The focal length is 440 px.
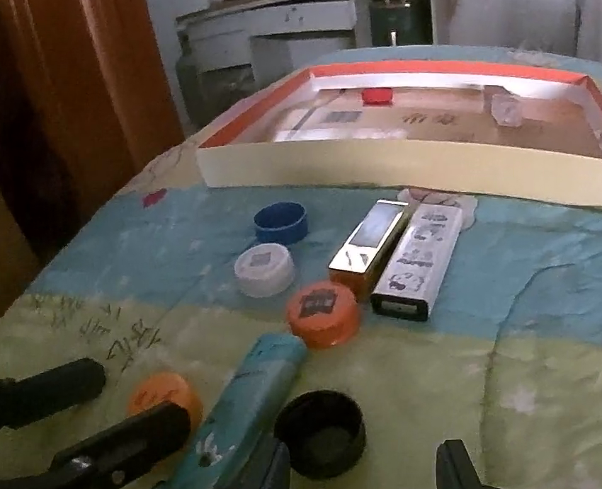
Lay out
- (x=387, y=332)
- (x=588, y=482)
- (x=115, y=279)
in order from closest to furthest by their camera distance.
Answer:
1. (x=588, y=482)
2. (x=387, y=332)
3. (x=115, y=279)

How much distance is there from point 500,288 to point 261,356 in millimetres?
107

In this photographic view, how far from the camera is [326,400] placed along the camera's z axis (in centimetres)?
14.0

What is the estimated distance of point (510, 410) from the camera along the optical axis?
0.130 m

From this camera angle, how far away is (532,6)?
1628 millimetres

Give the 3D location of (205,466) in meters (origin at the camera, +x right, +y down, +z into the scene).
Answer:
(-0.034, 0.071, 0.130)

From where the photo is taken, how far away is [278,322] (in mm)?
193

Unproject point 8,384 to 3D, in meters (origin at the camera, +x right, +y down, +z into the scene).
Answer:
(-0.129, 0.051, 0.151)

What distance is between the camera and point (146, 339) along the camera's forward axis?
0.203 metres

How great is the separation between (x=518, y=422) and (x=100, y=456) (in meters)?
0.138

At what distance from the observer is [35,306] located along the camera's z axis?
0.831 feet

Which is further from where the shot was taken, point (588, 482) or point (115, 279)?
point (115, 279)

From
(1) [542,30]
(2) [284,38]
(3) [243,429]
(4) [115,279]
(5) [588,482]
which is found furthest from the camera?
(2) [284,38]

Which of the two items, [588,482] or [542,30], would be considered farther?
[542,30]

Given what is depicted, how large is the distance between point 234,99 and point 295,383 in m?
2.175

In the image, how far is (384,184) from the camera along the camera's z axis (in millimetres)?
268

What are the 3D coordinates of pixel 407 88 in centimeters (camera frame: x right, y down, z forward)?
(10.6, -17.0, 43.6)

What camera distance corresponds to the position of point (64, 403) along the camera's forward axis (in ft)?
0.548

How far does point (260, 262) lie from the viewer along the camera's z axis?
0.214 m

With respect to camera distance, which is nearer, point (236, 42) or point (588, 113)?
point (588, 113)

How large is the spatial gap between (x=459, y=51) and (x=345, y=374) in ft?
2.002

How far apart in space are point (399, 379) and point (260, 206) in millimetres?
161

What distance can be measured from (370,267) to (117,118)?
303mm
